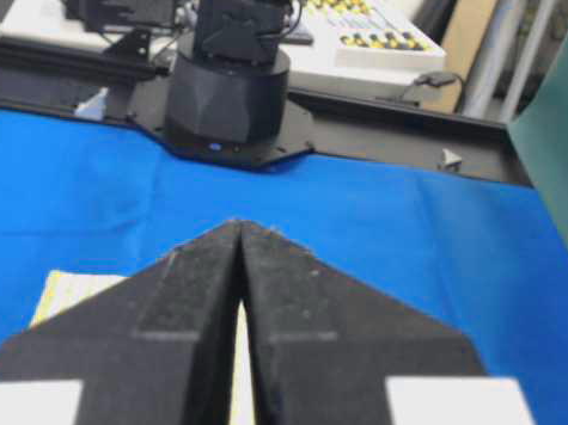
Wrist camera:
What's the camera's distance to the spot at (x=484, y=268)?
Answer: 0.671 m.
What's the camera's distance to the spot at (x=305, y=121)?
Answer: 0.800 m.
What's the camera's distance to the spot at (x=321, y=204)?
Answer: 0.706 m.
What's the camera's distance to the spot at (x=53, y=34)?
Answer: 1.005 m.
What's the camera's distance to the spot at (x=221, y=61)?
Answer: 0.681 m.
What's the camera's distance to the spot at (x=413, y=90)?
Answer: 1.056 m.
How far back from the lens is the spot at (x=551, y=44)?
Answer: 2.855 m.
